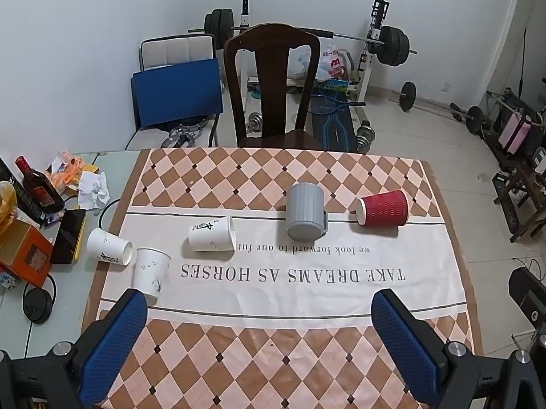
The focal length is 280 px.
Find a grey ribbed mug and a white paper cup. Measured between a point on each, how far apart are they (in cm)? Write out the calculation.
Grey ribbed mug: pixel (305, 217), depth ≈ 51.5 cm
White paper cup: pixel (105, 247), depth ≈ 48.3 cm
Gap across the image ≈ 39.8 cm
Depth gap = 51.5 − 48.3 = 3.2 cm
Total distance = √(gap across the image² + depth gap²) = √(39.8² + 3.2²) = 39.9 cm
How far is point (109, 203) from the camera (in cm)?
61.7
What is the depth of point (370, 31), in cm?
156.2
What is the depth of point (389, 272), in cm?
51.7
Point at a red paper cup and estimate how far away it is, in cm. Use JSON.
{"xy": [387, 209], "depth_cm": 53.6}
